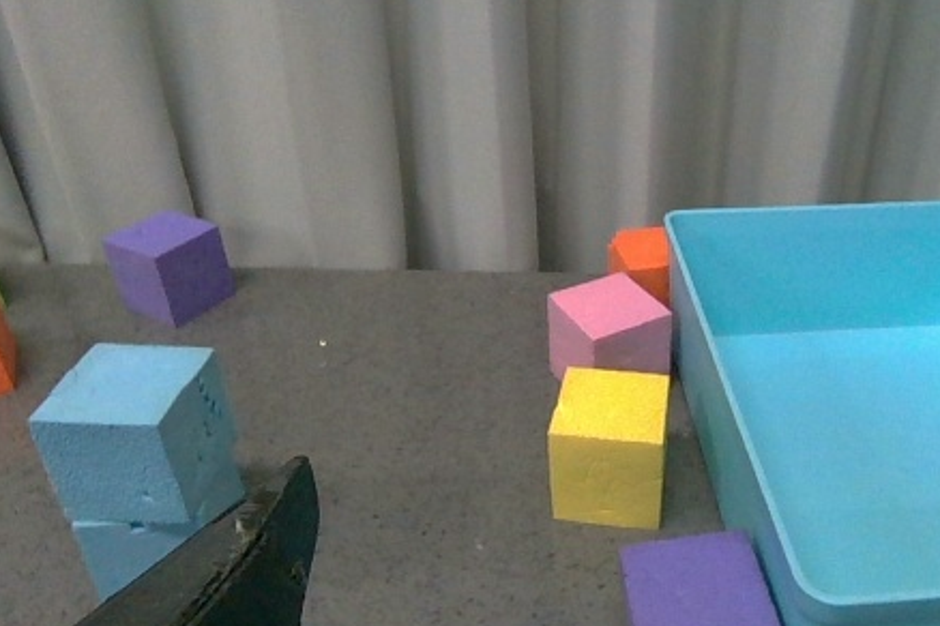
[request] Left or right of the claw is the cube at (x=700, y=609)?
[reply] right
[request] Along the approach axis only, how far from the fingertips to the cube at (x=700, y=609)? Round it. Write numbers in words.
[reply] sixteen centimetres
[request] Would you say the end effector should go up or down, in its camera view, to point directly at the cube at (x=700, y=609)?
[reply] down
